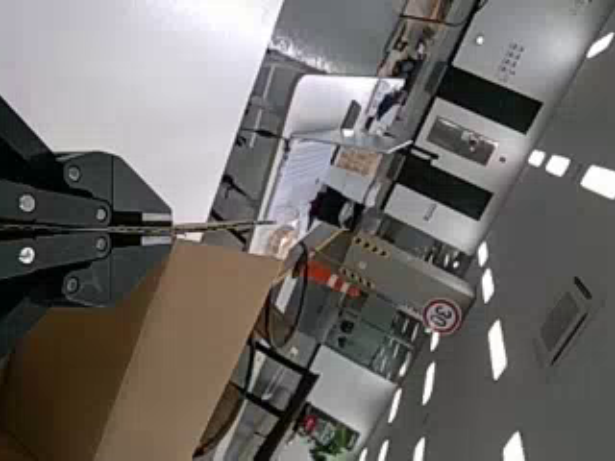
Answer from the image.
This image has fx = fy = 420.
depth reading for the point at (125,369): 28.1 centimeters
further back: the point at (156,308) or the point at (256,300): The point at (256,300)
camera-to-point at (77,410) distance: 29.4 centimeters
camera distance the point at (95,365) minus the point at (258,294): -7.3 centimeters
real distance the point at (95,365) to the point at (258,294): 12.9 centimeters
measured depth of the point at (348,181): 139.6 centimeters
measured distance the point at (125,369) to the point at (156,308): 4.5 centimeters
